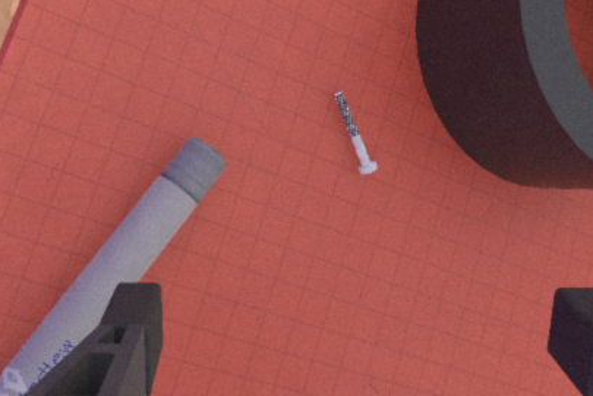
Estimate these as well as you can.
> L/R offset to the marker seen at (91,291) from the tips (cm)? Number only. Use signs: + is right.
-6.3
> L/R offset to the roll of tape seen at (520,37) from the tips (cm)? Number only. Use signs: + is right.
5.0
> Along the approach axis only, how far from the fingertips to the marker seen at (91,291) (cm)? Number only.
2.7
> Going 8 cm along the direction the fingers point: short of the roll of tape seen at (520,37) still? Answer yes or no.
No
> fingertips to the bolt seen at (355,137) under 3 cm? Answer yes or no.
No
